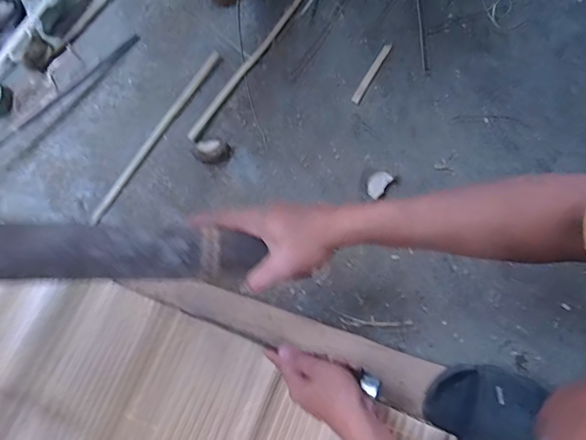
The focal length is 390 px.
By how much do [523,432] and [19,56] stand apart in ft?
3.514

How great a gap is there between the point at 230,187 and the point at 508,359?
22.07 inches

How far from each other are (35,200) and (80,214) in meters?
0.084

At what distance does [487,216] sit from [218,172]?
502 mm

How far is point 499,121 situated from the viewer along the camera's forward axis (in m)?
0.723

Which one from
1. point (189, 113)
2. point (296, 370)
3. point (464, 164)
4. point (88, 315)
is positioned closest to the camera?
point (296, 370)

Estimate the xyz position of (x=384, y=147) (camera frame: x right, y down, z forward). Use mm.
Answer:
(169, -133, 719)

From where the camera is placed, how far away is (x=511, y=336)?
0.632m

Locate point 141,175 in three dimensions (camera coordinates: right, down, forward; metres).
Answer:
(-0.284, -0.084, 0.765)

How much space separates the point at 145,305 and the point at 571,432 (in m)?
0.562

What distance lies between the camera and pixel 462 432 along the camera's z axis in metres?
0.515

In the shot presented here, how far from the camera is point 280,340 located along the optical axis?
0.610m

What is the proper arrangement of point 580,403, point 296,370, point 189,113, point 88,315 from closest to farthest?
point 580,403, point 296,370, point 88,315, point 189,113

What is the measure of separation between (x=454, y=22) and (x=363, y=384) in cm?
71.9

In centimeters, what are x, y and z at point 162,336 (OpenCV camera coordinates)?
(-19.9, 18.0, 62.2)

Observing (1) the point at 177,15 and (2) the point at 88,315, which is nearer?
(2) the point at 88,315

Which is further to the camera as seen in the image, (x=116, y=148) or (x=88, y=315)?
(x=116, y=148)

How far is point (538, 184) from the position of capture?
13.90 inches

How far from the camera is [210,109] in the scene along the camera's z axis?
2.552ft

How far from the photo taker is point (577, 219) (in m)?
0.341

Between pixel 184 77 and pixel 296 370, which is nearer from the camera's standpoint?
pixel 296 370

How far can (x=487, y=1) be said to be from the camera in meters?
0.788

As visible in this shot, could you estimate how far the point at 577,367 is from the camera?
1.989 feet
